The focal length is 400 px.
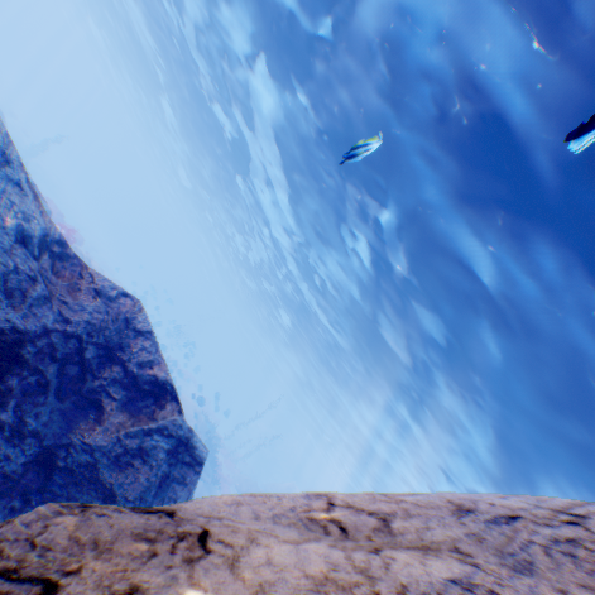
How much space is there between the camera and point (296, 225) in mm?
20282

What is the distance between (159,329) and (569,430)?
65.7 meters

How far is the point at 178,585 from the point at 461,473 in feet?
62.8

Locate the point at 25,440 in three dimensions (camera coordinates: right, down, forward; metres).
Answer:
(-2.81, 1.48, 3.87)

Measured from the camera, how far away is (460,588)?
132 cm

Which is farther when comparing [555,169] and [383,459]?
[383,459]

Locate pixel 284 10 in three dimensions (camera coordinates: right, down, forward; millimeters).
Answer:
(-415, -8122, 12151)

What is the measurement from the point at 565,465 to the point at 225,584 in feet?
42.2

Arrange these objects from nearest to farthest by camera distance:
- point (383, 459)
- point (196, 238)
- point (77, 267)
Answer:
point (77, 267)
point (383, 459)
point (196, 238)

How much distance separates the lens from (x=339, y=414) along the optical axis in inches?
1365

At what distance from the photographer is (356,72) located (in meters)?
10.7

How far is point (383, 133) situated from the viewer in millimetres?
10985

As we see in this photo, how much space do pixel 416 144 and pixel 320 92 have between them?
13.5 ft

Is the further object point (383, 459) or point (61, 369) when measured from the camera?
point (383, 459)

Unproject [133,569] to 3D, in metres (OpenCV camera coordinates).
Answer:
(-0.55, 0.91, 1.25)

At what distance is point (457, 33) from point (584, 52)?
2.31 meters

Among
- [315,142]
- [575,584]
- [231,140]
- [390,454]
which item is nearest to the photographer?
[575,584]

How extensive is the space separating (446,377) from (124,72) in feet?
152

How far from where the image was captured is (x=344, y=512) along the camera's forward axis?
181 centimetres

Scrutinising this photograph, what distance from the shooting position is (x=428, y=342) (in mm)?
14368

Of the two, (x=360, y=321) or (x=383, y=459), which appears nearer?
(x=360, y=321)

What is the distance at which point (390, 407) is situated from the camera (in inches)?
844

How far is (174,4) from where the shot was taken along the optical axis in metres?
19.8
